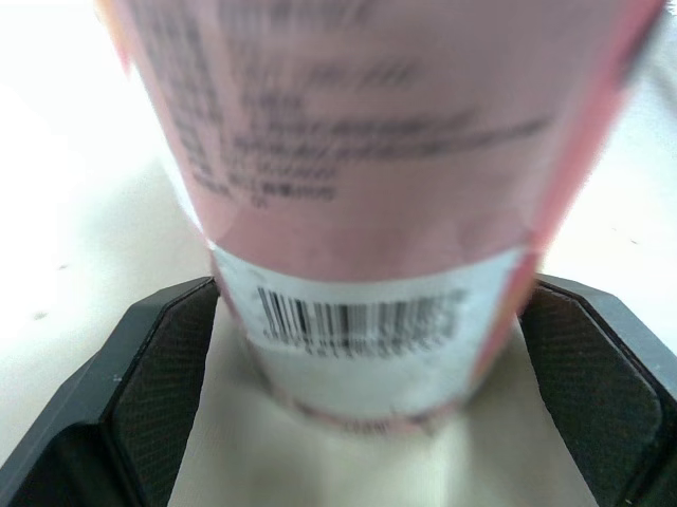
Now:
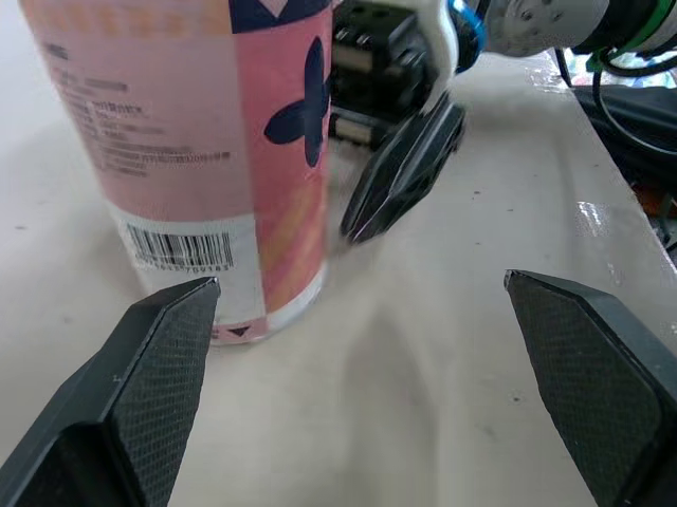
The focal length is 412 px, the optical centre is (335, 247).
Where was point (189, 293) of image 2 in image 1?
on the gripper
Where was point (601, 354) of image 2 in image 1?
on the gripper
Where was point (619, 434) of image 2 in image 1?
on the gripper
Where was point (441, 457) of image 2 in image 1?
out of view
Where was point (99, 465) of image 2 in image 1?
on the gripper
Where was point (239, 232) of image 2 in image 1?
moved
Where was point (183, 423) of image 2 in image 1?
on the gripper
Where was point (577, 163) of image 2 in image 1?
out of view
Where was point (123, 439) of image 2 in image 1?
on the gripper
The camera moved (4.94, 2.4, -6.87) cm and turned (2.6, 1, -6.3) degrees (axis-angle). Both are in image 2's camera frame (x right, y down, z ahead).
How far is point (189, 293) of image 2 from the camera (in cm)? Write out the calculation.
In image 1: it moves with the camera, so can't triangulate
Estimated depth ≈ 8.6 cm
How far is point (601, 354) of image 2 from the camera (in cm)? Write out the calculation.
In image 1: it moves with the camera, so can't triangulate
Estimated depth ≈ 6.7 cm
